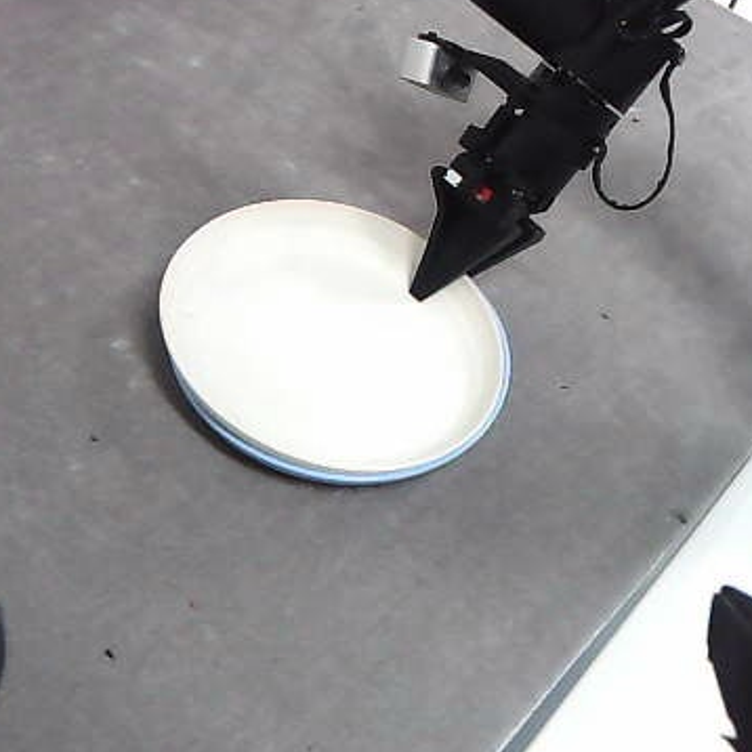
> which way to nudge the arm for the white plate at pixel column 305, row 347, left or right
left
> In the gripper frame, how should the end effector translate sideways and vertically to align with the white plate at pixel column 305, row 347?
left 0.034 metres and down 0.103 metres
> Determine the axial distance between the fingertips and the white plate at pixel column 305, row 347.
0.432 metres
